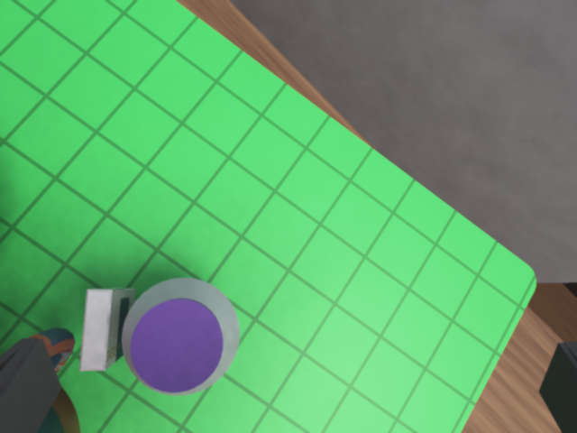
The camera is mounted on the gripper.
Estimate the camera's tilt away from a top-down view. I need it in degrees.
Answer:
14
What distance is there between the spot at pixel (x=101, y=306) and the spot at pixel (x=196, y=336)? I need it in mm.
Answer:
50
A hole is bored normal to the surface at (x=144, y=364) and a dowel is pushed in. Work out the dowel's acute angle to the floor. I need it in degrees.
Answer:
90
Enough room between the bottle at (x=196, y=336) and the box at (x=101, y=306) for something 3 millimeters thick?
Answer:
yes
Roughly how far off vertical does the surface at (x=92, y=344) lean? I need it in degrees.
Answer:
90
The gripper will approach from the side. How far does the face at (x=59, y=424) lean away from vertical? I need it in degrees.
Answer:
5
